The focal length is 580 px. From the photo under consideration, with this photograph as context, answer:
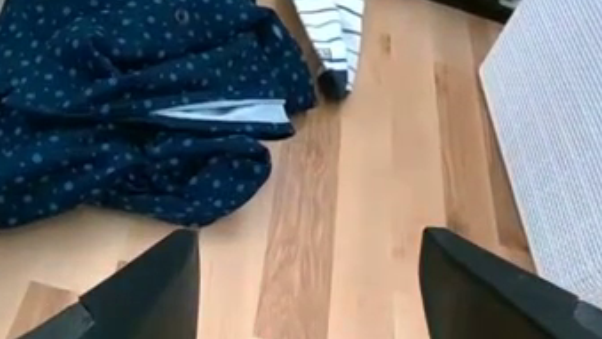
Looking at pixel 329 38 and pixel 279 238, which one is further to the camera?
pixel 329 38

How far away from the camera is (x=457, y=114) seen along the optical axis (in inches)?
20.65

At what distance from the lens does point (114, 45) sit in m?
0.349

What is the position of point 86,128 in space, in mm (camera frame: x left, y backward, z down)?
(124, -324, -24)

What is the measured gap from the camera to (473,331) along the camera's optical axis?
86 millimetres

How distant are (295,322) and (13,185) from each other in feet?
0.599

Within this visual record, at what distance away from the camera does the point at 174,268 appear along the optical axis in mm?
86

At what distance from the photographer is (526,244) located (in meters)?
0.460

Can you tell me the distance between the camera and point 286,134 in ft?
1.305

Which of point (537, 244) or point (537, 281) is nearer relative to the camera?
point (537, 281)

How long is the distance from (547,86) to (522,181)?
76 mm

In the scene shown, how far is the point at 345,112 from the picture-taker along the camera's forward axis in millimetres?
481

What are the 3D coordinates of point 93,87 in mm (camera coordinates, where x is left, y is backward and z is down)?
(121, -325, -47)

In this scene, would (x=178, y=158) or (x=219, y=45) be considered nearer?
(x=178, y=158)

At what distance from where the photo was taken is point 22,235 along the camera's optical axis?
1.073 feet

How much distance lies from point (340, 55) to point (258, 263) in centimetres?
19.4

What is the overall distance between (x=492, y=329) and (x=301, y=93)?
1.186ft

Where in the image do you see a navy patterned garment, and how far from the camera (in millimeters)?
[119, 66], 353 millimeters
